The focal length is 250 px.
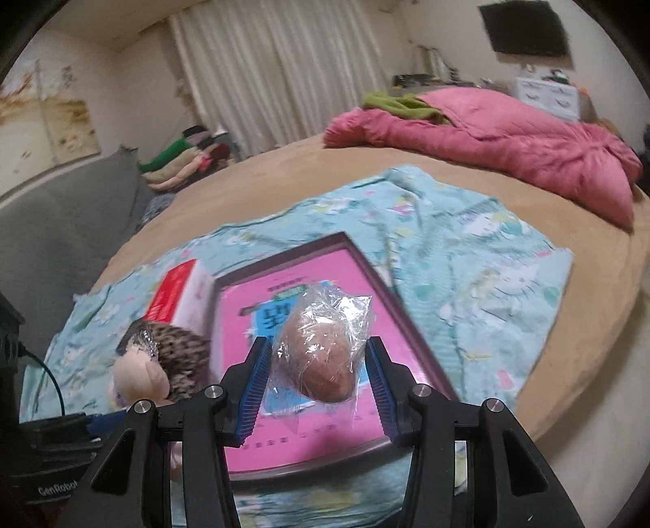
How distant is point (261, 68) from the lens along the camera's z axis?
194.8cm

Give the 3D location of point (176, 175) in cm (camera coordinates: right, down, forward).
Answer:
(-111.9, -79.6, 159.4)

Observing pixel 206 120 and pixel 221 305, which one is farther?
pixel 206 120

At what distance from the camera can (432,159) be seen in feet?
2.123

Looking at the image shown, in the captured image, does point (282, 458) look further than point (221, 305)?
No

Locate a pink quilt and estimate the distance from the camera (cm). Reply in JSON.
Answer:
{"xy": [488, 134], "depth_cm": 46.8}

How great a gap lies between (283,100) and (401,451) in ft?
9.831

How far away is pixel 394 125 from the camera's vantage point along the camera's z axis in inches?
30.59

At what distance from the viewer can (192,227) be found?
74.4 centimetres

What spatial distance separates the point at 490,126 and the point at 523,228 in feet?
1.443

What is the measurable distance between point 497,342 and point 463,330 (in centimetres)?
4.1

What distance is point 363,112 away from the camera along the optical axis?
2.893 ft

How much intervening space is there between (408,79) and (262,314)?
132.43 inches

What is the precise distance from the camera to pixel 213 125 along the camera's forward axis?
2.182 meters

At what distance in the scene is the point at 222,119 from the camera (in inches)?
85.53

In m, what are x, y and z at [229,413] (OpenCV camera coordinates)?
(-0.029, 0.043, 0.068)

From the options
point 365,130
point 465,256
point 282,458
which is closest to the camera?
point 282,458

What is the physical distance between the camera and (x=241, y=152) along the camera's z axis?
2459mm
